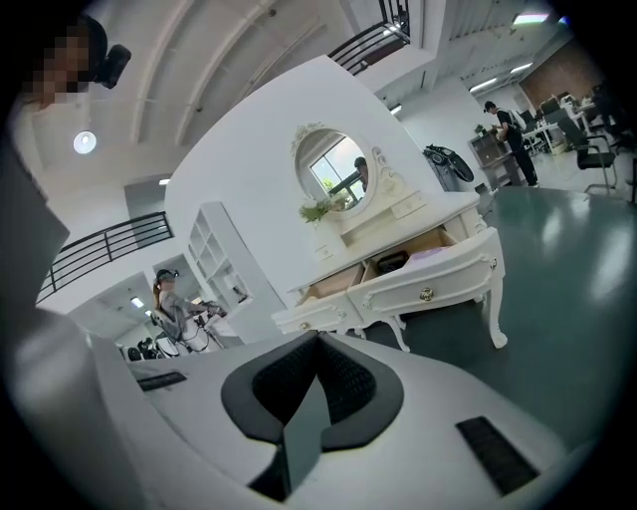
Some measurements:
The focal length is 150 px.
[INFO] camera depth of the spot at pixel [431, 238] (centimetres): 48.0
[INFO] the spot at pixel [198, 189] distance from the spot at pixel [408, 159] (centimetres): 236.8
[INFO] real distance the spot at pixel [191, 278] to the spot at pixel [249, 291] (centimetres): 327.1
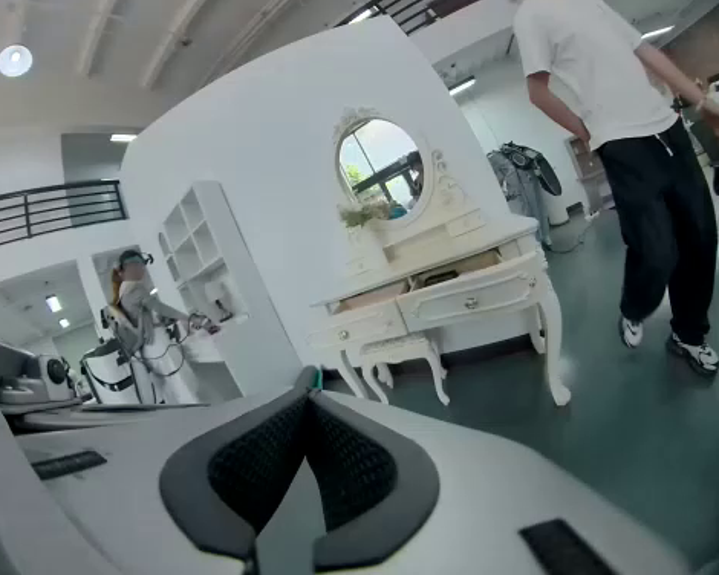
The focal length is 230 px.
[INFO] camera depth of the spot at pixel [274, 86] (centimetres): 113.4
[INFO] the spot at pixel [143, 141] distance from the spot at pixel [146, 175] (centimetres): 46.6
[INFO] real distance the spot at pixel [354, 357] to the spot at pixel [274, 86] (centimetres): 184.1
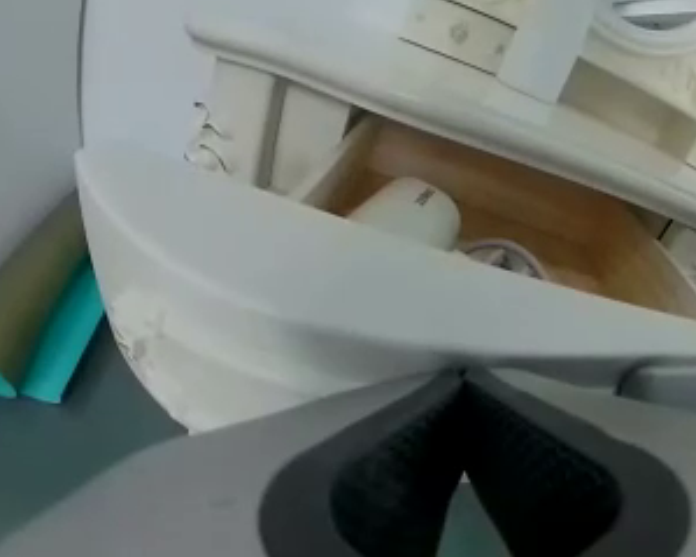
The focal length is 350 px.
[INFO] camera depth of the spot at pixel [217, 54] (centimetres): 24.7
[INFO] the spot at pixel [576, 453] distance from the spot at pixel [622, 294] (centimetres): 31.6
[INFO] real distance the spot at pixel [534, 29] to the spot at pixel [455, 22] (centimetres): 12.2
